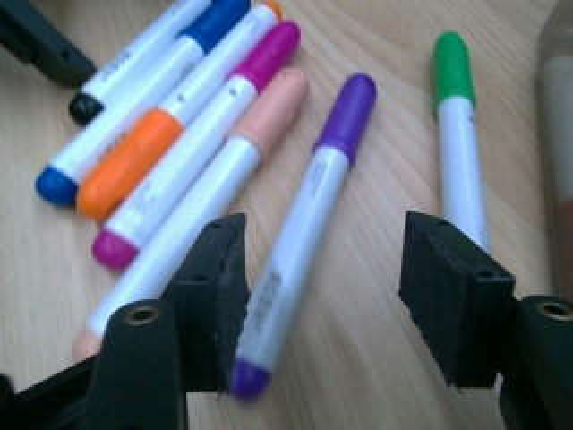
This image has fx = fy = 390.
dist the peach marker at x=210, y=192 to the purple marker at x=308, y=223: 3.6 centimetres
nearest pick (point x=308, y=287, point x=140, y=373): point x=140, y=373
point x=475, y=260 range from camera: 7.3 centimetres
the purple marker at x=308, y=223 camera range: 13.2 centimetres
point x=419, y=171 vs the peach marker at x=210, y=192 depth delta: 2.6 centimetres
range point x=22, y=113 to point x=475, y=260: 18.1 centimetres
